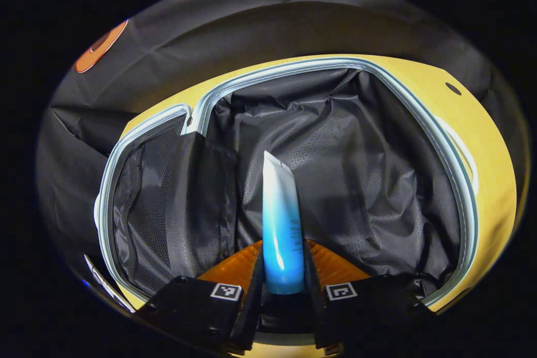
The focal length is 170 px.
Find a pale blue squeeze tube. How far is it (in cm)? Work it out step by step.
Location: (281, 219)
Edges: (262, 223), (300, 221)
Apparent span = sqrt((300 - 262)**2 + (223 - 221)**2) = 38 px
Real span ~ 3.0 cm
Depth = focal length * real span / apparent span = 170 * 3.0 / 38 = 13.4 cm
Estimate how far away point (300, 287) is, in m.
0.093
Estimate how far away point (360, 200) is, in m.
0.165
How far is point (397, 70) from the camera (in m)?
0.256
